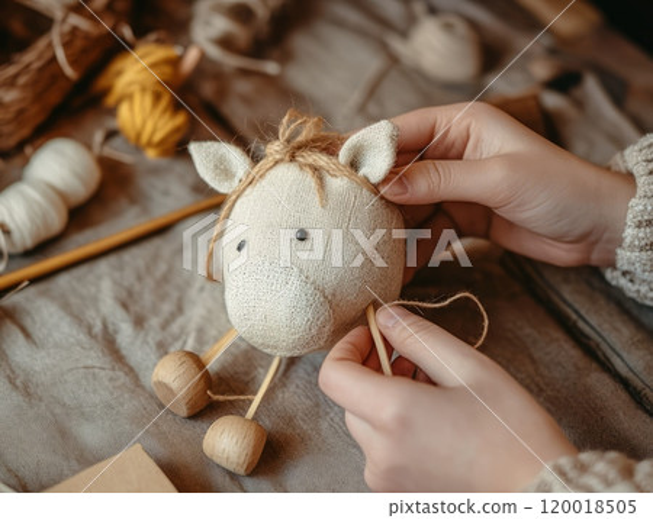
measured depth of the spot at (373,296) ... 42.4 cm.
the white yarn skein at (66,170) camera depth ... 53.0 cm.
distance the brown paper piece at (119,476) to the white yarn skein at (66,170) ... 18.8 cm.
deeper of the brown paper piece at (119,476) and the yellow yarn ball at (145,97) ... The yellow yarn ball.
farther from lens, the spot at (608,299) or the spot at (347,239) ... The spot at (608,299).
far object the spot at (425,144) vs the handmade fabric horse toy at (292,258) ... The spot at (425,144).
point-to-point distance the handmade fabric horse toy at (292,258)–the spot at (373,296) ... 4.1 cm.
